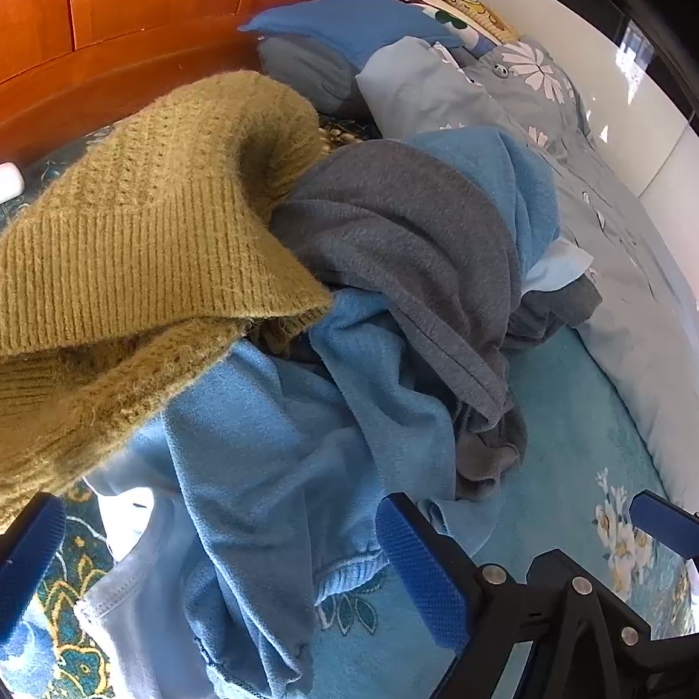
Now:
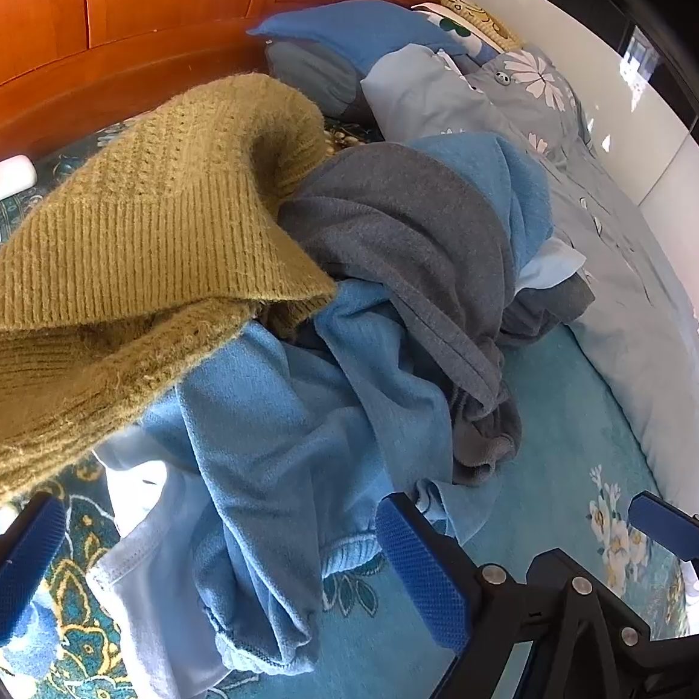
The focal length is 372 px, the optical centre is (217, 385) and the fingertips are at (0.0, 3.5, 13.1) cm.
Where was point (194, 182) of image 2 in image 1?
[177, 190]
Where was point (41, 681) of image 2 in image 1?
out of view
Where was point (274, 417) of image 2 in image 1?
[266, 442]
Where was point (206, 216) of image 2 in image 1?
[189, 227]
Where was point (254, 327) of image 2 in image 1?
[243, 346]
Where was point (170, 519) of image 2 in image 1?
[159, 549]
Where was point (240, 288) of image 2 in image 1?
[226, 306]
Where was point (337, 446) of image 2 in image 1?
[333, 470]
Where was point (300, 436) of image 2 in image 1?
[293, 462]
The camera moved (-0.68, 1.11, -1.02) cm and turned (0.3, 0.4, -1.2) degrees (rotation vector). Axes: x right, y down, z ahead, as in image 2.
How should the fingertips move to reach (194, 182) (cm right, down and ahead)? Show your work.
Match in image 1: (177, 190)
Lens distortion: too large to triangulate
Depth ≈ 16.8 cm
Right of the camera ≈ -1.1 cm
Down from the camera ≈ -10.3 cm
From the fingertips = (right, down, depth) - fingertips = (-1.1, -10.3, 16.8) - (0.0, 3.5, 13.1) = (-1.1, -13.8, 3.7) cm
Is that point where the fingertips would close? no
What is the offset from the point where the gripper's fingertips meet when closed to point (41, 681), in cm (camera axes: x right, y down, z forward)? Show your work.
Match in image 1: out of view, so can't triangulate
Depth ≈ 17.4 cm
Right of the camera ≈ -12.1 cm
Down from the camera ≈ 20.4 cm
From the fingertips = (right, down, depth) - fingertips = (-12.1, 20.4, 17.4) - (0.0, 3.5, 13.1) = (-12.1, 16.9, 4.3) cm
Is that point where the fingertips would close? no
